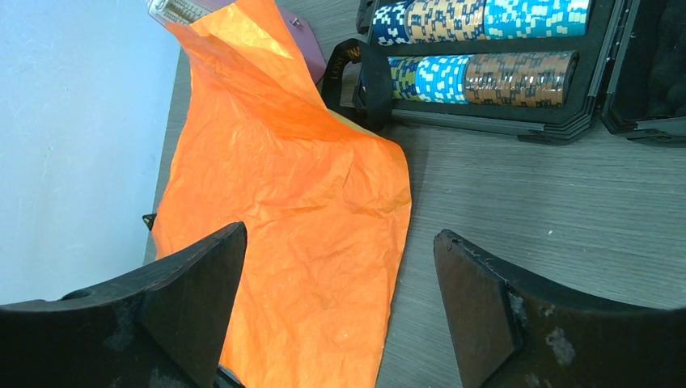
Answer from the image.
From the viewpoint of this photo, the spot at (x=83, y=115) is 68.3 centimeters away.
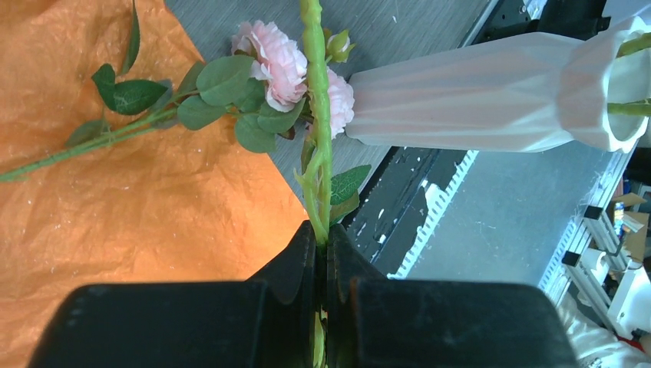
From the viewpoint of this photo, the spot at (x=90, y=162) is 25.7 centimeters away.
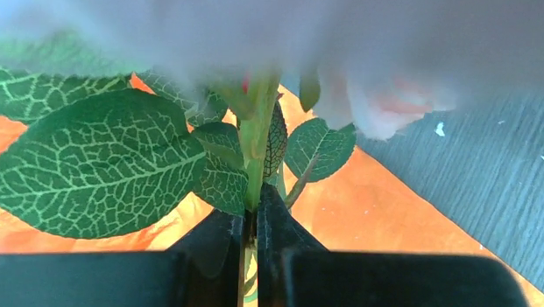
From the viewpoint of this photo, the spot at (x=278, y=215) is 10.7 centimeters away.
